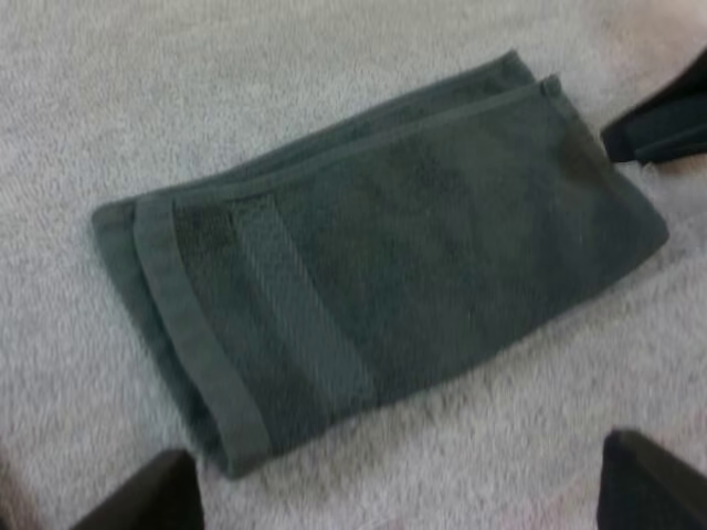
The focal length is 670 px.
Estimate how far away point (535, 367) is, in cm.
33.2
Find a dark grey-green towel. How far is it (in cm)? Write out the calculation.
Position in the image: (305, 287)
Endpoints: (331, 128), (447, 378)
Size in pixels = sqrt((447 - 331)**2 + (378 - 128)**2) = 276 px
True size ~ 13.8 cm
Distance = focal length * true size / size in pixels = 670 * 13.8 / 276 = 33.5 cm
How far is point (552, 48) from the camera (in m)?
0.408
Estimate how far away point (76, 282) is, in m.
0.275
